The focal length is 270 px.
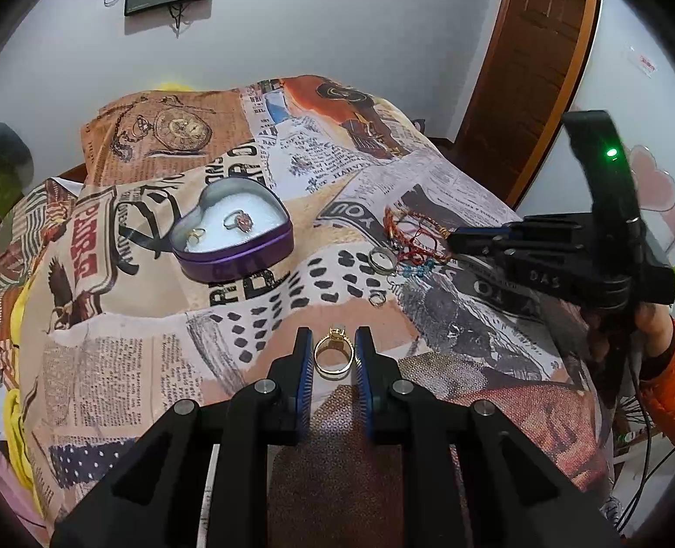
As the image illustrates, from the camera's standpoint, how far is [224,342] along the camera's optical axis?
16.8 centimetres

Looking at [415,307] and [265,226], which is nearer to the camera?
[415,307]

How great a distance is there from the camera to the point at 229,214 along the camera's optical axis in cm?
21.7

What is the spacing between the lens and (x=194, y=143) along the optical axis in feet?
1.388

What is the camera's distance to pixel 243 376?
153 millimetres

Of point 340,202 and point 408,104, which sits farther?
point 408,104

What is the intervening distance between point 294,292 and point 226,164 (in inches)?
8.65

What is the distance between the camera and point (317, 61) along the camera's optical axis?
111.1 cm

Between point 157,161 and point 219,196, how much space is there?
27.5 cm

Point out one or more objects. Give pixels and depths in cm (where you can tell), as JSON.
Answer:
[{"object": "silver ring", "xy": [381, 260]}, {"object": "wooden door", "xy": [526, 88], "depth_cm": 115.4}, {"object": "small ring", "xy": [377, 299]}, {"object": "newspaper-print spread", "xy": [130, 358], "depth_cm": 13.8}, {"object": "gold ring", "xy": [333, 357]}, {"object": "bracelets", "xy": [415, 240]}]

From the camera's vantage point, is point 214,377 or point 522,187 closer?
point 214,377

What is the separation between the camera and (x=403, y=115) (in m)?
0.632

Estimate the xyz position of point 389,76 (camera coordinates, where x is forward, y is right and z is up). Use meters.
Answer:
(1.346, 0.335, 1.262)

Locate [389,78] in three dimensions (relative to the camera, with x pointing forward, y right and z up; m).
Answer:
(1.359, 0.336, 1.252)

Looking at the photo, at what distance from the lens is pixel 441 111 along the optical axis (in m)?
1.753

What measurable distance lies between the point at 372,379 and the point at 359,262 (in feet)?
0.369

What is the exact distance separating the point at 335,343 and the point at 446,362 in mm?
64

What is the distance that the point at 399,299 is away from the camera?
0.566ft
